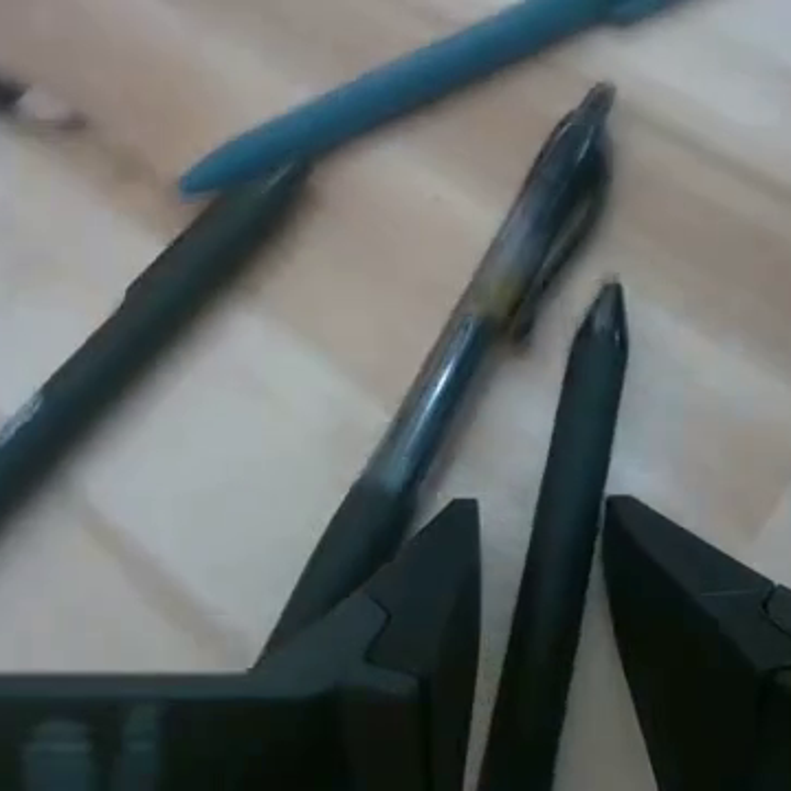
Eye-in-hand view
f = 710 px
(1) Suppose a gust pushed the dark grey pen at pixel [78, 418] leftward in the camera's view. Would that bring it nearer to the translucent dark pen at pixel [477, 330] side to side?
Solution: no
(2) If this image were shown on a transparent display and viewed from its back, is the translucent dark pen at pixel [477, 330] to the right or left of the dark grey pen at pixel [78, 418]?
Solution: left
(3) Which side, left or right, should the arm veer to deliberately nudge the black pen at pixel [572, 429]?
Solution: right
